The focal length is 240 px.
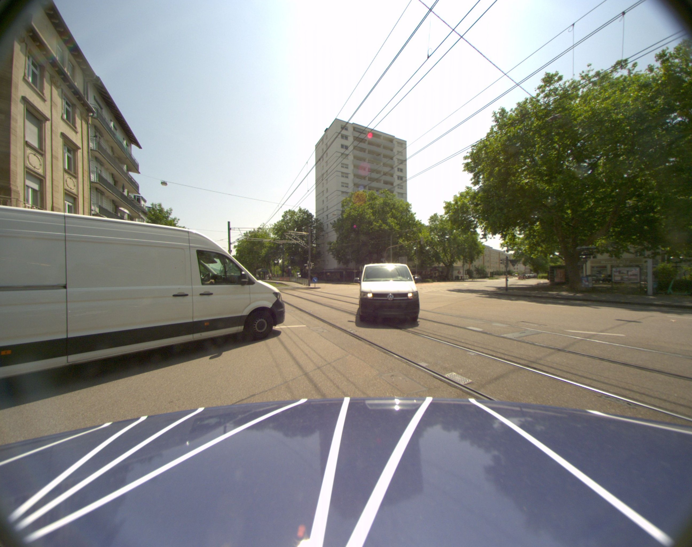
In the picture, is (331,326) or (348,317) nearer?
(331,326)

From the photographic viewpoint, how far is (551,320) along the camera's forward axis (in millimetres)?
8254

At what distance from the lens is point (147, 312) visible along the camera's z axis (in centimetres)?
415

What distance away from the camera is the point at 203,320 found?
482 centimetres

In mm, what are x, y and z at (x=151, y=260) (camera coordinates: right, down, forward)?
(-3453, -286, 4290)

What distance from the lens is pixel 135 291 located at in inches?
160

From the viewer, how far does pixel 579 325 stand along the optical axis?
7595 millimetres

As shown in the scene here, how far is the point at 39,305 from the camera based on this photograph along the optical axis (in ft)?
10.8

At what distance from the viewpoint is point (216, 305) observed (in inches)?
198

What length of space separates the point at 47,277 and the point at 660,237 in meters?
36.7

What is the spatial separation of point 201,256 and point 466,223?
85.8 ft

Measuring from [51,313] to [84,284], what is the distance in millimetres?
505

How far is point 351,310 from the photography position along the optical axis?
36.1 feet

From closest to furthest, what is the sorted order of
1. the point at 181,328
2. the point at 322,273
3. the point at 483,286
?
the point at 181,328 < the point at 483,286 < the point at 322,273

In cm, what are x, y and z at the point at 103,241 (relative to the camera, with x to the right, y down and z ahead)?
(-385, -54, 384)

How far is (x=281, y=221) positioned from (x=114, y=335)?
7737 centimetres

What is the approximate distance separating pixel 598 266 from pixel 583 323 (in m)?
70.5

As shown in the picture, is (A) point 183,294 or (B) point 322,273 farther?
(B) point 322,273

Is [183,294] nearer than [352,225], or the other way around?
[183,294]

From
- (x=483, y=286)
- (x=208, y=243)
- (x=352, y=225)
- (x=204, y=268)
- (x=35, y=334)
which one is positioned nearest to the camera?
(x=35, y=334)

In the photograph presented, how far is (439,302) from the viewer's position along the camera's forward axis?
13919 millimetres

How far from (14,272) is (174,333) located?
6.70 ft

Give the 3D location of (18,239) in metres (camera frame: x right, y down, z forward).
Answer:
(-4.37, -0.49, 3.22)
